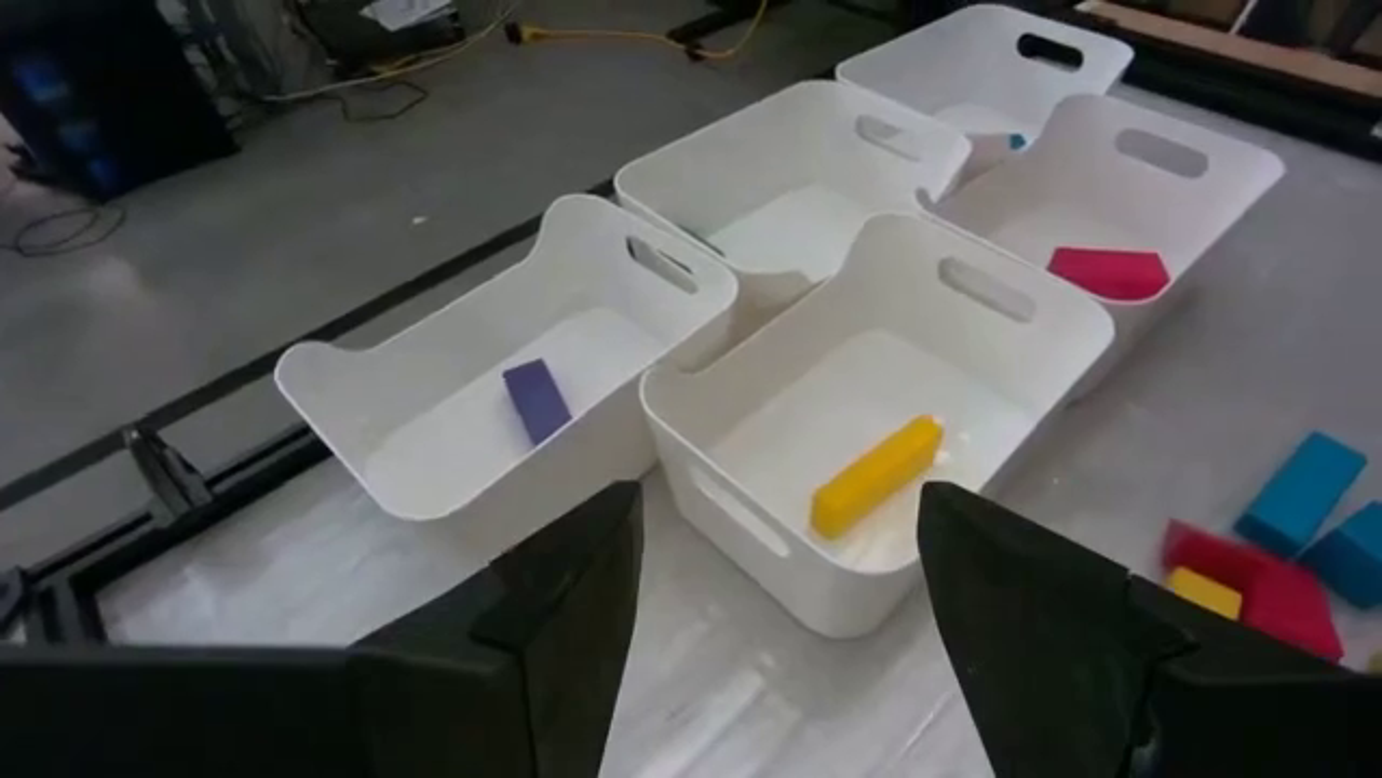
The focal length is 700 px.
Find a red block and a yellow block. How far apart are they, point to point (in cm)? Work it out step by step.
Red block: at (1108, 271), depth ~ 41.6 cm
Yellow block: at (875, 476), depth ~ 33.5 cm
Offset across the image ~ 19.7 cm
Depth offset = 41.6 - 33.5 = 8.1 cm
Distance = sqrt(offset across the image**2 + depth offset**2) = sqrt(19.7**2 + 8.1**2) = 21.3 cm
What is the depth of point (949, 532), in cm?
9.3
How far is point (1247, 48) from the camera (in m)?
0.657
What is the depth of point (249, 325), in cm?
180.3
